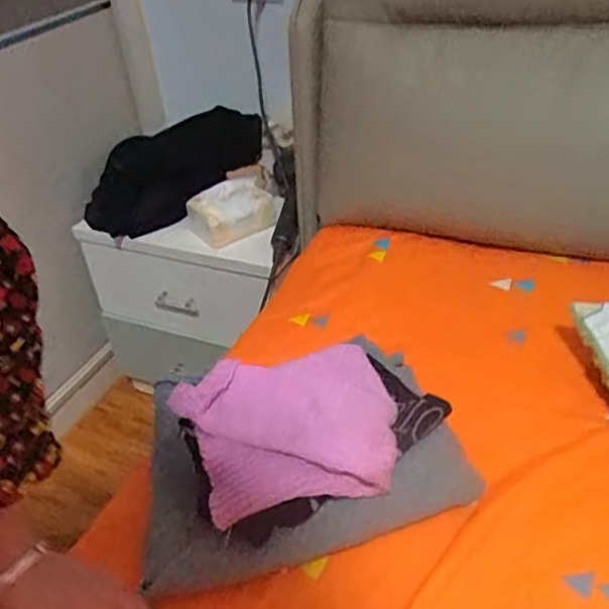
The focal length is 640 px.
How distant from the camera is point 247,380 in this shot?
593mm

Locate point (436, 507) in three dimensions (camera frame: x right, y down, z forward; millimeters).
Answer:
(121, 187, 593)

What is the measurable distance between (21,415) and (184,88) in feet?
3.365

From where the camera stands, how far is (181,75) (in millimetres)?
1293

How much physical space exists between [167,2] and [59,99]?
30.1cm

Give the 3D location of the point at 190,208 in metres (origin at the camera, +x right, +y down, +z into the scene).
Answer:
(-0.203, -0.171, 1.145)

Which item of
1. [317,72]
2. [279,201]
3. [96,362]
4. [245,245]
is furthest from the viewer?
[96,362]

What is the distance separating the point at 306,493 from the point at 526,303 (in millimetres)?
460

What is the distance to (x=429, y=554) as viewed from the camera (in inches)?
22.89

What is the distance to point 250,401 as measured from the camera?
584 mm

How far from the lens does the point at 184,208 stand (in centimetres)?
117.7

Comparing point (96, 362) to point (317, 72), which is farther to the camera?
point (96, 362)

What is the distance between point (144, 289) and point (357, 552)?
774mm

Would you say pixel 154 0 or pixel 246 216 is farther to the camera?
pixel 154 0

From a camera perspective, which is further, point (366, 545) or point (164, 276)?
point (164, 276)

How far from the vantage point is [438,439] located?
24.29 inches

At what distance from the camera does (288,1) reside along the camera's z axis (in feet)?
3.721

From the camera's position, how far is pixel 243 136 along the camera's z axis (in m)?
1.234

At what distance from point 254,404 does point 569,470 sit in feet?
1.007

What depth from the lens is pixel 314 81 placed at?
913 mm

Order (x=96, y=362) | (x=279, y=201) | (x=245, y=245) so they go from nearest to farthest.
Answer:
1. (x=245, y=245)
2. (x=279, y=201)
3. (x=96, y=362)

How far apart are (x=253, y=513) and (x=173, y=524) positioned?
2.99 inches

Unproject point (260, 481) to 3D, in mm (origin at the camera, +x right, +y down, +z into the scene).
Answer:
(-38, 152, 554)
